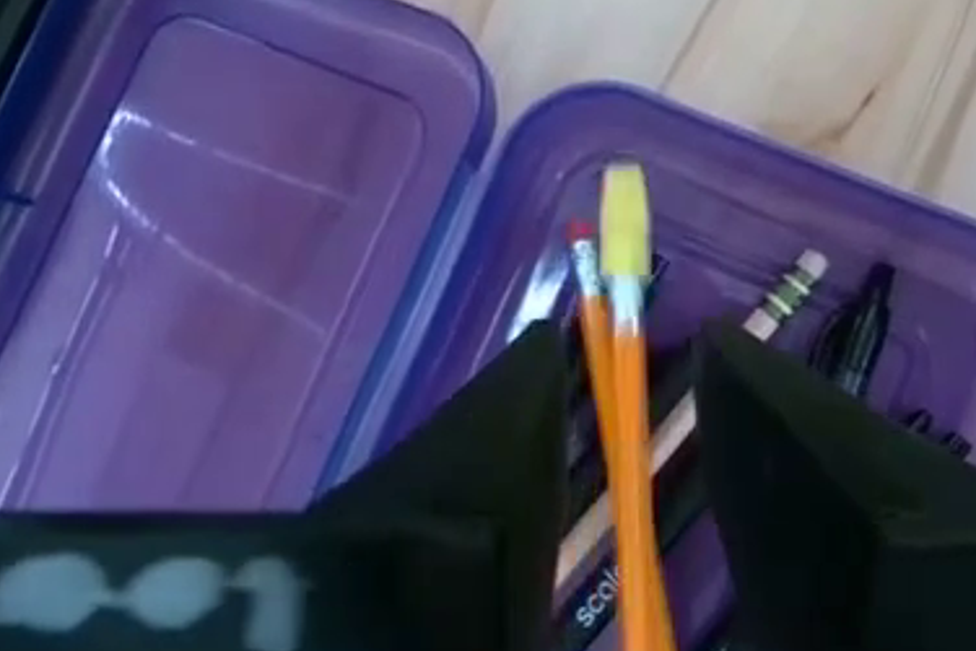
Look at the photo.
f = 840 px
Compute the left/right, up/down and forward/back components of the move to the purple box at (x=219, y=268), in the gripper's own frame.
left: 10.4 centimetres; down: 3.7 centimetres; forward: 11.3 centimetres
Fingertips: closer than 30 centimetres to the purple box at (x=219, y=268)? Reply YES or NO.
YES
